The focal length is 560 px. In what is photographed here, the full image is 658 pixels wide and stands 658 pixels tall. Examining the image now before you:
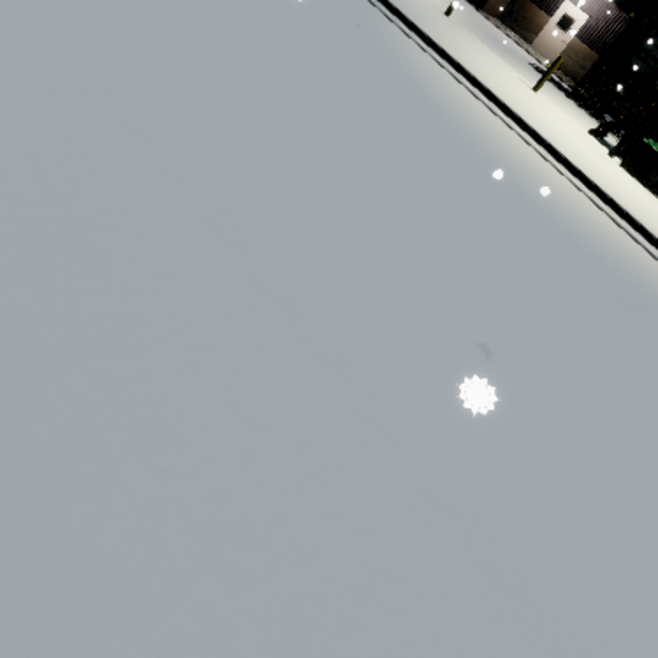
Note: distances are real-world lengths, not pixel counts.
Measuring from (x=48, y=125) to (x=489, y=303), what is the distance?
456 centimetres

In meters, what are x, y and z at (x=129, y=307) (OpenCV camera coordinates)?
(-1.24, -0.15, 3.58)

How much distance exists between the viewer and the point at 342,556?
10.5 ft

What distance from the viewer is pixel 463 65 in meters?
13.4

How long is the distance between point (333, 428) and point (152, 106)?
11.7 feet

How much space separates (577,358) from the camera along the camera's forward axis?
6.45 meters

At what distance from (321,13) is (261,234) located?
26.8ft

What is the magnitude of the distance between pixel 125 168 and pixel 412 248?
9.96 ft

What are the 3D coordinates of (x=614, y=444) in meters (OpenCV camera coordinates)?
(2.85, 1.13, 5.57)

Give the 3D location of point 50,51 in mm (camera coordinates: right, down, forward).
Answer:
(-2496, -2507, 5007)

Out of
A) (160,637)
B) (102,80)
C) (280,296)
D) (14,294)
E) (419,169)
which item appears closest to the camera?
(160,637)

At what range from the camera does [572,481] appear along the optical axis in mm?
4785

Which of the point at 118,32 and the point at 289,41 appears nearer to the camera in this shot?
the point at 118,32

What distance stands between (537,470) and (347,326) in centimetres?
195

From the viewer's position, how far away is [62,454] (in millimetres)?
2798

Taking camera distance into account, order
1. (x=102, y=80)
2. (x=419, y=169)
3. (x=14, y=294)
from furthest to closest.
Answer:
1. (x=419, y=169)
2. (x=102, y=80)
3. (x=14, y=294)

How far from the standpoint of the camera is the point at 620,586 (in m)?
4.23

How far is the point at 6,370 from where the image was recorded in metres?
2.93

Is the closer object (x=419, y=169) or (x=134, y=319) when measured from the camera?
(x=134, y=319)

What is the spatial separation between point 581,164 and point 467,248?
794 centimetres

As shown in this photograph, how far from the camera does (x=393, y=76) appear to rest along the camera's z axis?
412 inches

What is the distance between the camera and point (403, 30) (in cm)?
1372
